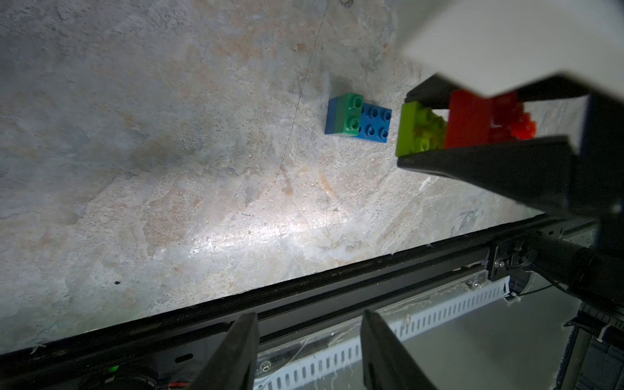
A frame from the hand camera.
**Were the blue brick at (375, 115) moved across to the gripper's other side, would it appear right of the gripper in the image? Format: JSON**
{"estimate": "no"}

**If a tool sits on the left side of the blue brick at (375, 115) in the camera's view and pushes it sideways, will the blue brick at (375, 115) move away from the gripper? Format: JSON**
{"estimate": "yes"}

